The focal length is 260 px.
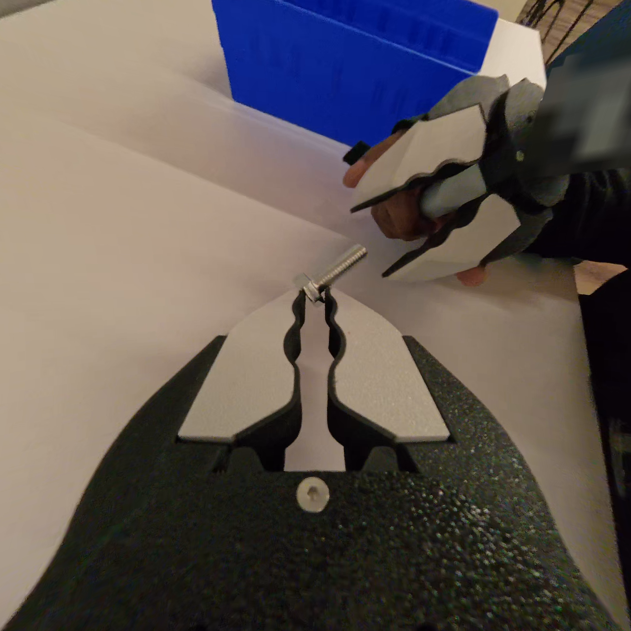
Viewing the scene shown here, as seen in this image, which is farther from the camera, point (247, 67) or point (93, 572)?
point (247, 67)

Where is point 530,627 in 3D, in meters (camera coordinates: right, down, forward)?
(0.030, 0.043, 0.037)

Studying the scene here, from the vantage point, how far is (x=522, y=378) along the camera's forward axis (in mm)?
221

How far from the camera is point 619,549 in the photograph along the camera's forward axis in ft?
0.572

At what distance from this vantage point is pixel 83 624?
1.43 inches

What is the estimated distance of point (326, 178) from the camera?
0.294 metres

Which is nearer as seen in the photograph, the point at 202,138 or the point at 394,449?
the point at 394,449

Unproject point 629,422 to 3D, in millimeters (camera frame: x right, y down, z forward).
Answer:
(228, 77, 192)

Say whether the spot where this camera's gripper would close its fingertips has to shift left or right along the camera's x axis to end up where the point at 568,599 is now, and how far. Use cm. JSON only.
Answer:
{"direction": "right", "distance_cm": 3.9}

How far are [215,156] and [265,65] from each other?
4.35 inches

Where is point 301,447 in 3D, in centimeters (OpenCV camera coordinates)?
(-0.9, 8.6, 17.2)

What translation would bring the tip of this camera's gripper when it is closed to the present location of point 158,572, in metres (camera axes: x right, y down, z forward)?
(-0.024, 0.049, -0.103)

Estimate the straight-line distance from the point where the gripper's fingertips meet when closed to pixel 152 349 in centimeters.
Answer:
12.5

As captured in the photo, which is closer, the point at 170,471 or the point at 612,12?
the point at 170,471

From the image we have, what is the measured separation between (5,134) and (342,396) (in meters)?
0.397

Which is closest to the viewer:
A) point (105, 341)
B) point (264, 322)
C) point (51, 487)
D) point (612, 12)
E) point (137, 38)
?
point (264, 322)

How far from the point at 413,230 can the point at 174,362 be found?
0.200 m

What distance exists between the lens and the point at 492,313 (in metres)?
0.247

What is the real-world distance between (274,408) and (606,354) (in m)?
0.303

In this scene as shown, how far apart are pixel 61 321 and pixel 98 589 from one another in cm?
20.7

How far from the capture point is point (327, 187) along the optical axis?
28.8cm

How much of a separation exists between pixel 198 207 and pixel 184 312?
4.34 inches

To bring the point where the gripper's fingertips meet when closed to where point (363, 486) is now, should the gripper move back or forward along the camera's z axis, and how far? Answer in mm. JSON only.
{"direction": "back", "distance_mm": 93}

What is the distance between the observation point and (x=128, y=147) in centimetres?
26.7

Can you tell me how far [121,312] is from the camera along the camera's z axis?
193 mm

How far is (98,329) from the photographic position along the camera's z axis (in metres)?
0.185

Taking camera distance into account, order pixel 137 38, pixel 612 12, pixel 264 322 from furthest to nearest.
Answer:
pixel 612 12, pixel 137 38, pixel 264 322
